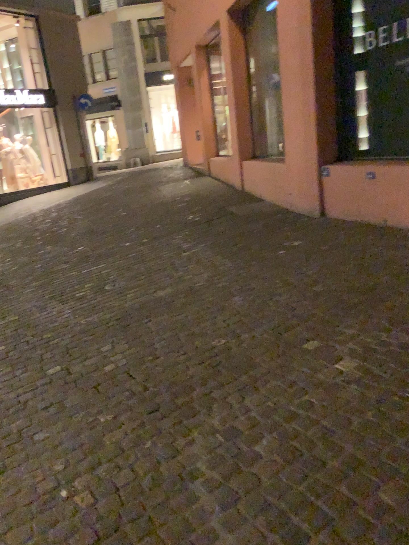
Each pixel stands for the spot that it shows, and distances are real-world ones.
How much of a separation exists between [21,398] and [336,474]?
6.51 feet

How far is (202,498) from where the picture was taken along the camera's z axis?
176 centimetres

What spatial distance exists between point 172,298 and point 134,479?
7.16 feet

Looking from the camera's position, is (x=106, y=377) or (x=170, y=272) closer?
(x=106, y=377)

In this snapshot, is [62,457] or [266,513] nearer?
[266,513]

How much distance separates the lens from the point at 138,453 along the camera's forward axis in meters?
2.10

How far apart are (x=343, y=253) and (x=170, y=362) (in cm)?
222

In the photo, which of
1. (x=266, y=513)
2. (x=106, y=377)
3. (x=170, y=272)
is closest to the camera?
(x=266, y=513)

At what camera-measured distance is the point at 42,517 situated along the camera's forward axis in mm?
1832

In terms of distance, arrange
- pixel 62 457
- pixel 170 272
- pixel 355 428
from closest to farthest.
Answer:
pixel 355 428 < pixel 62 457 < pixel 170 272

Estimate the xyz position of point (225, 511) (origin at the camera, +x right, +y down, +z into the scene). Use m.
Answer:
(0.08, 0.91, 1.67)

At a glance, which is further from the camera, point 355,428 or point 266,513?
point 355,428

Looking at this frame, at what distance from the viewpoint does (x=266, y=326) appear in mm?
3156

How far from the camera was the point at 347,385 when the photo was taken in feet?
7.50

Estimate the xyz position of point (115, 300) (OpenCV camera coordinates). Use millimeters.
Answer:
(-839, 319, 4270)

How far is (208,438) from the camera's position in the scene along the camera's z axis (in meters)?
2.10

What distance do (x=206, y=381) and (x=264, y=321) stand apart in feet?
2.61

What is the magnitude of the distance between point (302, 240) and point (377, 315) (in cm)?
208

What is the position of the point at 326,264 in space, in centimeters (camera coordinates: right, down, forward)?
(112, -2, 412)

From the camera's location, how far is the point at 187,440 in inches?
83.5

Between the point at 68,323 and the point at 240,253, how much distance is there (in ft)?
6.53

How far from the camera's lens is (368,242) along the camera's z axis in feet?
14.7

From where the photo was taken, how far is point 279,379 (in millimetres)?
2477
